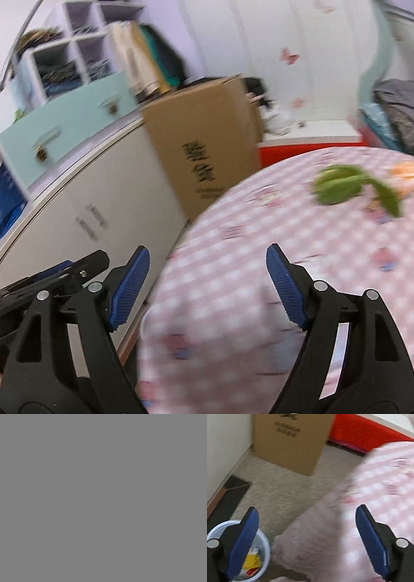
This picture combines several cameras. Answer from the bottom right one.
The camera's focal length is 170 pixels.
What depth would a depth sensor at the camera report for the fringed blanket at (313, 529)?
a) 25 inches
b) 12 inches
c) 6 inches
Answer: b)
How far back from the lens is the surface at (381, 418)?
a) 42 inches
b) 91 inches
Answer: a)
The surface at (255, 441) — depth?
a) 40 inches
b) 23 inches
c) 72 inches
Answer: a)
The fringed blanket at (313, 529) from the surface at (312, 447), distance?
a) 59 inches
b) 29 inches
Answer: b)
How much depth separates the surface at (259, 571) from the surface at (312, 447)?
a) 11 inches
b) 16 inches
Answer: b)
